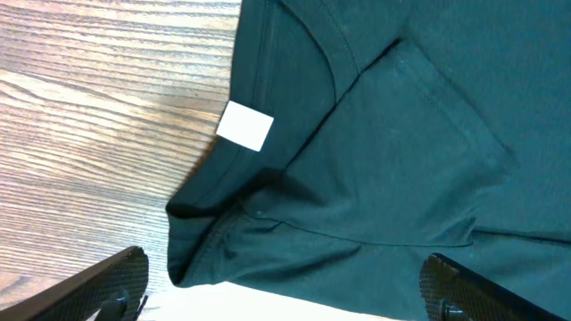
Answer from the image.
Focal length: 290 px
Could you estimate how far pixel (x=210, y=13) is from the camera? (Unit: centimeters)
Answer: Around 19.3cm.
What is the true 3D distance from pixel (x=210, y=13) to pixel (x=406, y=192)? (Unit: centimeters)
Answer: That's roughly 20.1cm.
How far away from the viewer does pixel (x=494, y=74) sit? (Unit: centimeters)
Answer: The depth is 22.2cm.
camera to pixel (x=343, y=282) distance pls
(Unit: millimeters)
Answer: Around 255mm.
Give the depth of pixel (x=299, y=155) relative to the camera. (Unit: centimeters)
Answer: Looks like 22.4cm.
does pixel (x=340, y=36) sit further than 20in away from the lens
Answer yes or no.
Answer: no
